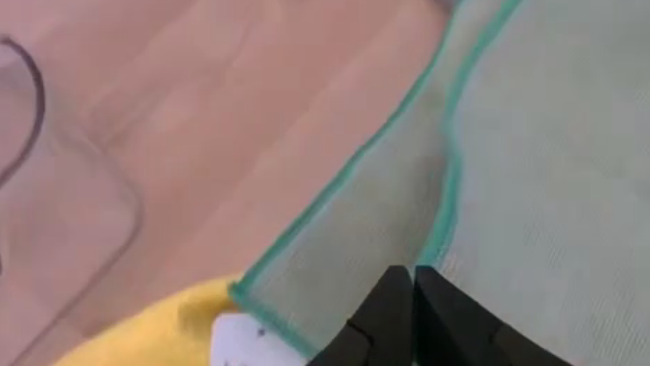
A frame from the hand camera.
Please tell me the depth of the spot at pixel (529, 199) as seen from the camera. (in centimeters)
Approx. 21.0 cm.
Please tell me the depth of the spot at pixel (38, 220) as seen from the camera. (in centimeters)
Approx. 23.3 cm.
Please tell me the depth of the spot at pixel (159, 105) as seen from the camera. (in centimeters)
Approx. 25.6 cm.
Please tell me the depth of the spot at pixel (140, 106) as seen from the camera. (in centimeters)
Approx. 25.5 cm.
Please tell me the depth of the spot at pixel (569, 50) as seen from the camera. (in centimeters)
Approx. 24.0 cm.
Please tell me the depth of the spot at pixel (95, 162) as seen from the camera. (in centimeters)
Approx. 24.4 cm.
